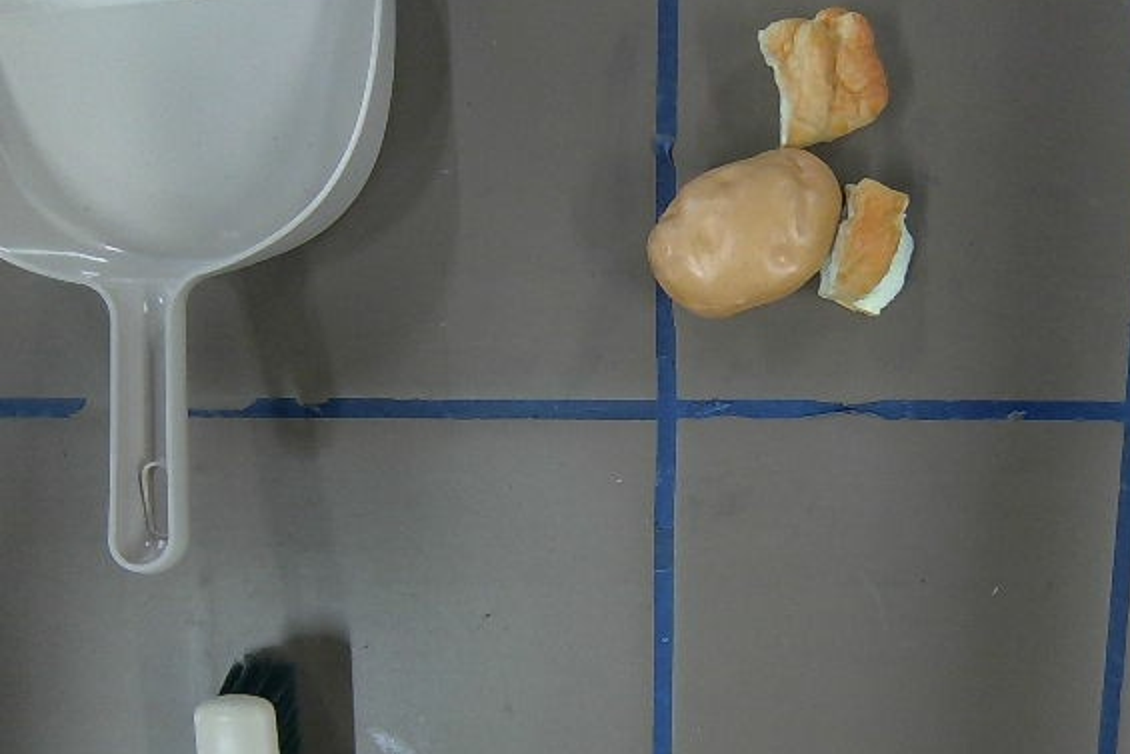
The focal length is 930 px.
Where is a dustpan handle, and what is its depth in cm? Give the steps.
Pixel: (149, 311)
Edges: (141, 570), (144, 282)
Apparent size = √((144 − 141)² + (570 − 282)²) = 288 px
Actual size ≈ 12.7 cm
Distance from the camera = focal length × actual size ÷ apparent size = 930 × 12.7 ÷ 288 = 41.0 cm
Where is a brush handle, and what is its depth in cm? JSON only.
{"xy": [237, 749], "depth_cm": 44.6}
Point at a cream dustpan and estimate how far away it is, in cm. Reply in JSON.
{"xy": [189, 131], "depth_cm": 46.3}
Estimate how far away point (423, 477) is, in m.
0.484
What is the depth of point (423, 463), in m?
0.483
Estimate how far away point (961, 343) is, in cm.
46.9
